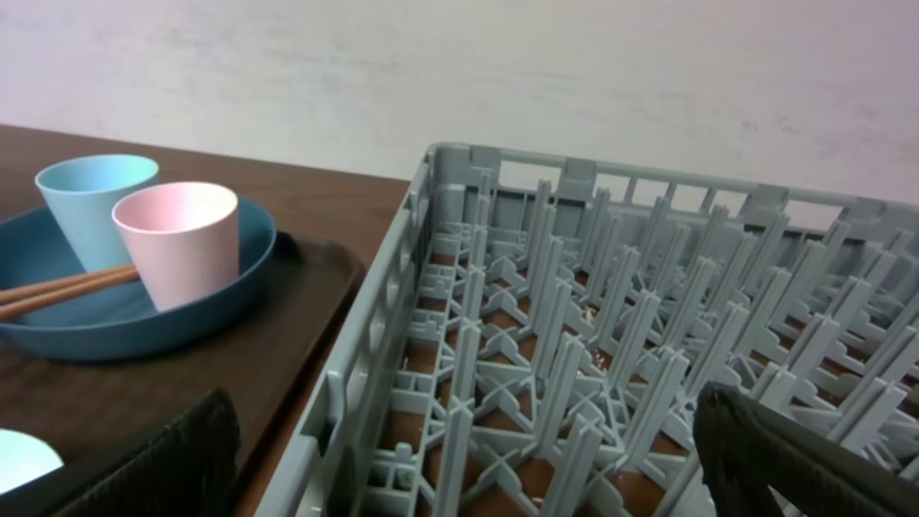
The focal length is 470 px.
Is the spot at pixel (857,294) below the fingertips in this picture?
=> No.
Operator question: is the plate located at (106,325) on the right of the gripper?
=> No.
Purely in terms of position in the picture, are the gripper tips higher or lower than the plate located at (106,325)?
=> Lower.
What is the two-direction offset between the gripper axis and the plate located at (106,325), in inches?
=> 8 inches left / 3 inches down.
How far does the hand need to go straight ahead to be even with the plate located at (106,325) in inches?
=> 6 inches forward.
